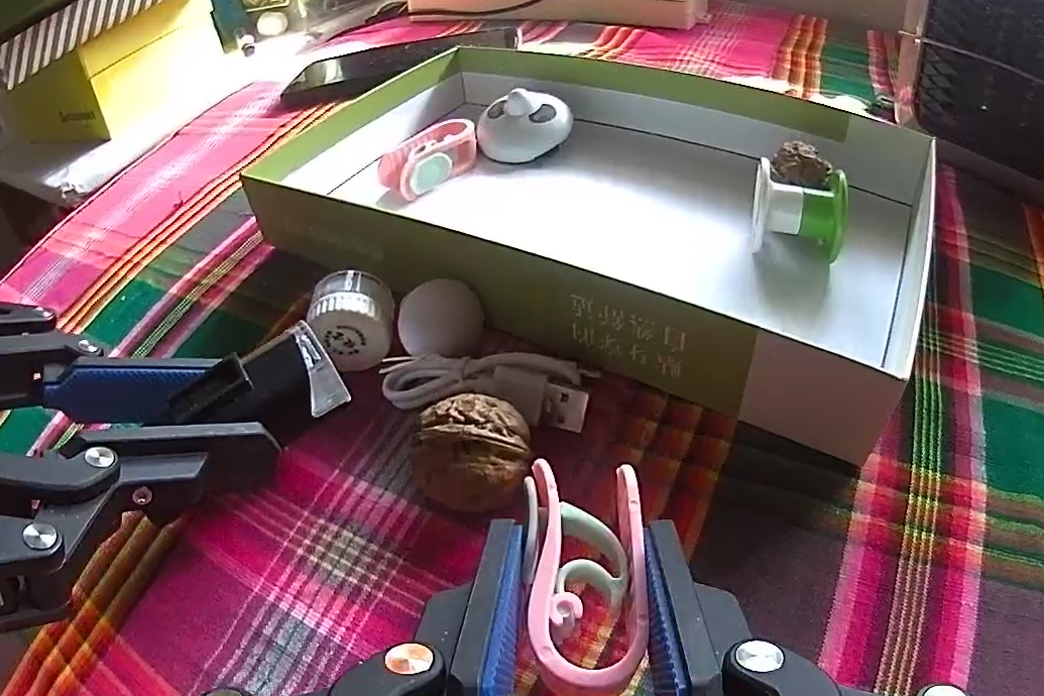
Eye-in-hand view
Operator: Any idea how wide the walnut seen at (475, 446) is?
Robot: 2.9 cm
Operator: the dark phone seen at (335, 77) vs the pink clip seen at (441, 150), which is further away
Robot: the dark phone
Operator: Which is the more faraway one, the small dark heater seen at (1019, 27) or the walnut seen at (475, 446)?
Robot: the small dark heater
